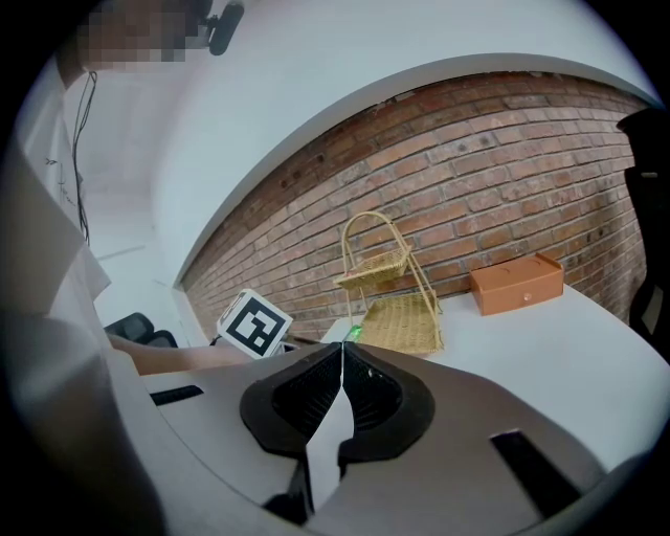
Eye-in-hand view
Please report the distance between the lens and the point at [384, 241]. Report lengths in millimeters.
That's 516 millimeters.
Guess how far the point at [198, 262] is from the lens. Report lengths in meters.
Estimated at 1.183 meters.
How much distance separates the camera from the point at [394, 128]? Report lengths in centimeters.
40.1 centimeters from the camera.
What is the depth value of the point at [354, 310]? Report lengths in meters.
Somewhere near 0.633 meters.
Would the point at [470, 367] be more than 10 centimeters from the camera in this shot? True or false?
True.
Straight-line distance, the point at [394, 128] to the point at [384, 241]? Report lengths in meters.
About 0.380 meters.
